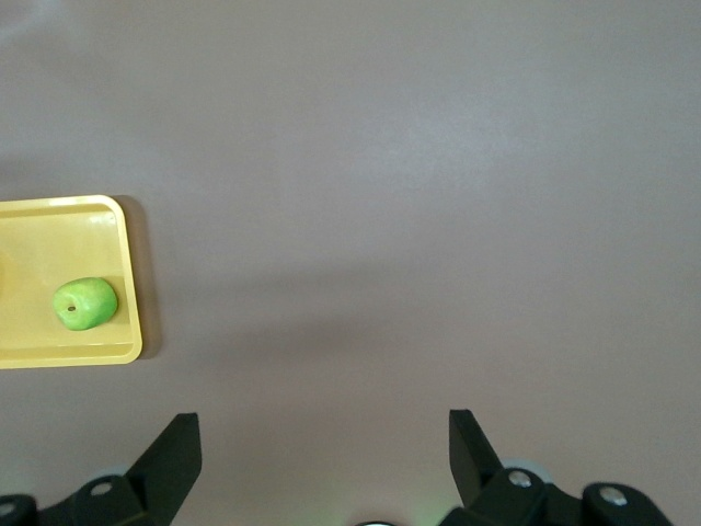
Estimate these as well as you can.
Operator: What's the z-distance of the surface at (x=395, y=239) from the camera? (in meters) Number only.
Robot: 0.629
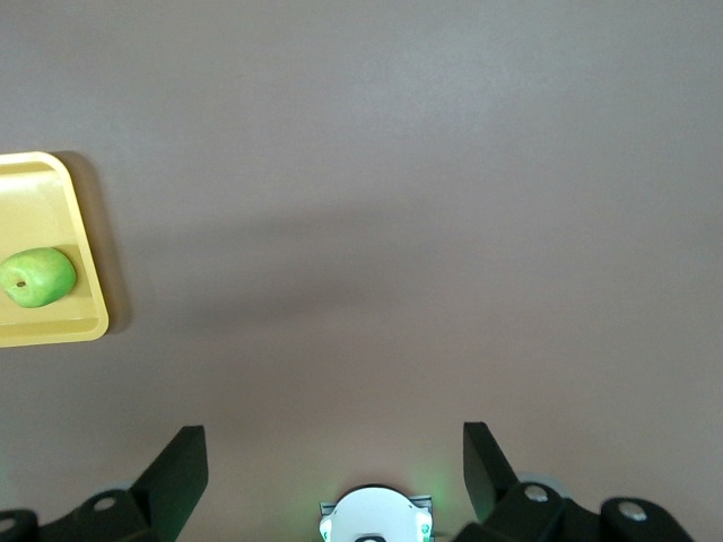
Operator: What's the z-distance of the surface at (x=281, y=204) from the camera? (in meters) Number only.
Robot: 0.586
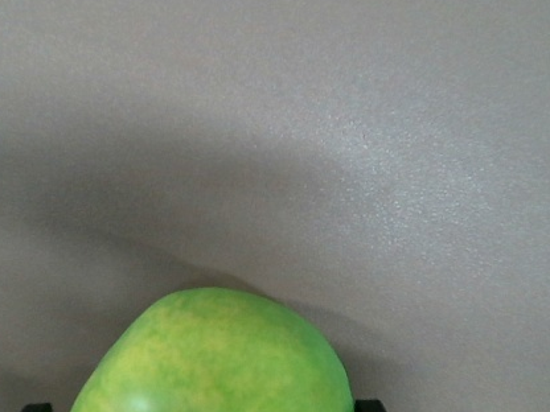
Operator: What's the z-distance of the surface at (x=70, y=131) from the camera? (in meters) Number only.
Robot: 0.165
